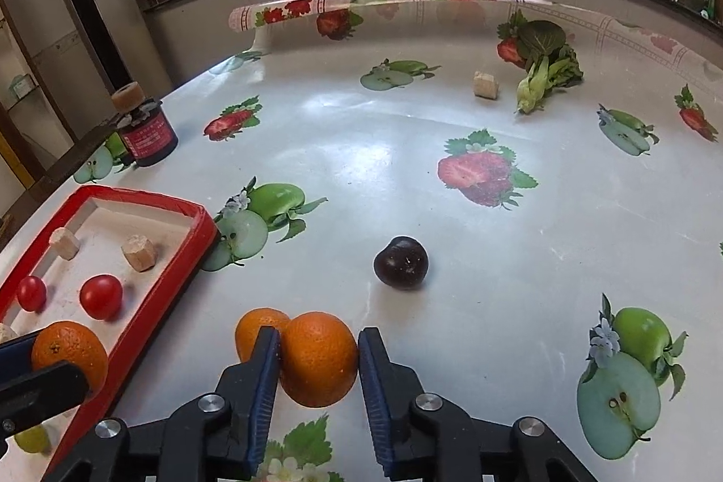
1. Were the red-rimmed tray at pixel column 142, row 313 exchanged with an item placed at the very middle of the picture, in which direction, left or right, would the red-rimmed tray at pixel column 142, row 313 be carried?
right
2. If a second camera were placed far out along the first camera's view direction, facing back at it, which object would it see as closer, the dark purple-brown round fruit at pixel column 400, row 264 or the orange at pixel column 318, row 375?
the dark purple-brown round fruit
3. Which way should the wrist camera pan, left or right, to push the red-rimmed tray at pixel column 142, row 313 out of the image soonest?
right
